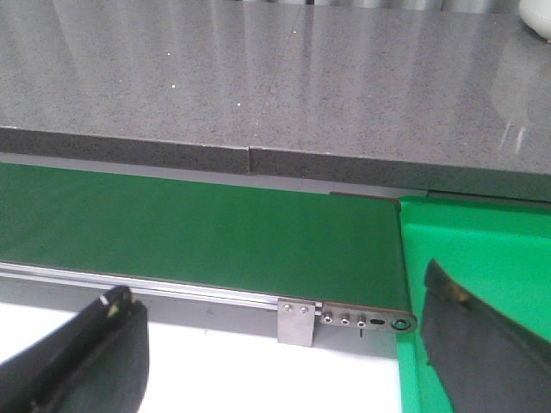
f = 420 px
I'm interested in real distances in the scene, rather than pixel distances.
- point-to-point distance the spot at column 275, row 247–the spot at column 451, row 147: 26 cm.
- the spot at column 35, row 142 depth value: 56 cm.
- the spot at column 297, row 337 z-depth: 41 cm.
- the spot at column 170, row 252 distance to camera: 42 cm.
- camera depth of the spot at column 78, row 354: 8 cm.
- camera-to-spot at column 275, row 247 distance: 42 cm.
